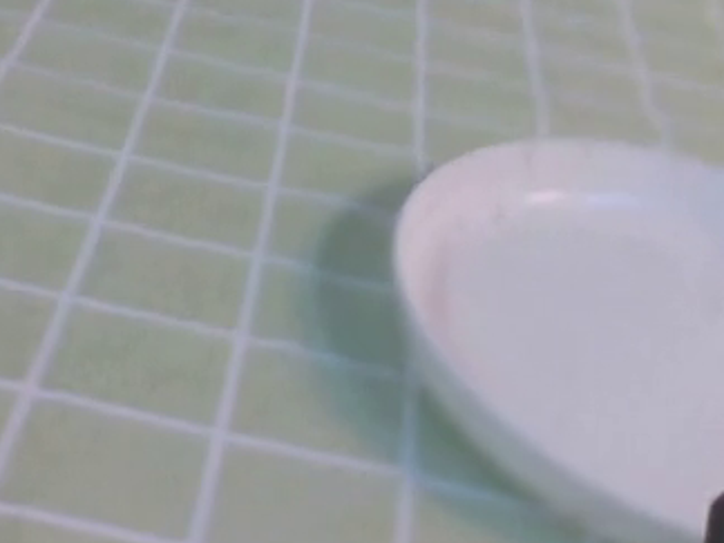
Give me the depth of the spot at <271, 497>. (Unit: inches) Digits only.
12.5
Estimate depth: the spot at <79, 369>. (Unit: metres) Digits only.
0.336
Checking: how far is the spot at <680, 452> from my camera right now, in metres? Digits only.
0.368
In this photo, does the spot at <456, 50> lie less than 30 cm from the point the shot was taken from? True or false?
False.
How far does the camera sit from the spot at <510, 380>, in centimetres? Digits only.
37.5
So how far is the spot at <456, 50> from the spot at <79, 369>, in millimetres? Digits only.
268
